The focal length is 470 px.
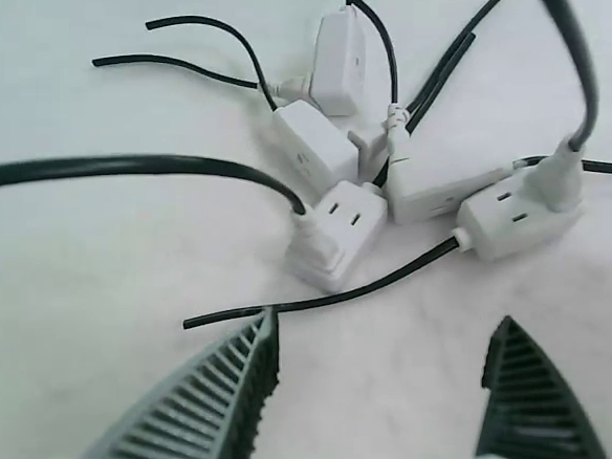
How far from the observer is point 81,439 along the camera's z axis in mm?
201

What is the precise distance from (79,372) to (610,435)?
0.22 meters

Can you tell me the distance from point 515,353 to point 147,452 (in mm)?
78

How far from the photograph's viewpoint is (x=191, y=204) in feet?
0.84

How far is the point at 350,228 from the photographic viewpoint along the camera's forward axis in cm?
21.1

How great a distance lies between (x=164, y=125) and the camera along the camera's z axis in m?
0.29

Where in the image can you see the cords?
(126,168)

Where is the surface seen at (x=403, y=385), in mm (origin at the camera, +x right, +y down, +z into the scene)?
(40, 64, 194)

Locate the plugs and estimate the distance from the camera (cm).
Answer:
(559, 178), 18.6 cm

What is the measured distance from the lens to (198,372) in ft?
0.32

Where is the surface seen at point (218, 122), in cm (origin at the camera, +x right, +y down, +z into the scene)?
(-5.2, -6.4, 28.5)

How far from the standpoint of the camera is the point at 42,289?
242mm

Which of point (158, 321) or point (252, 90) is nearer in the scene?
point (158, 321)

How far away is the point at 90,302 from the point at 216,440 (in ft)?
0.57

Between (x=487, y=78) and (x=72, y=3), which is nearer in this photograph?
(x=487, y=78)

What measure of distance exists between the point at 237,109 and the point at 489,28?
0.530ft

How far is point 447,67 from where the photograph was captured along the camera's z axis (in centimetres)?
27.5

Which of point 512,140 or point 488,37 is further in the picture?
point 488,37

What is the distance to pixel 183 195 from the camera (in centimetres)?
26.0
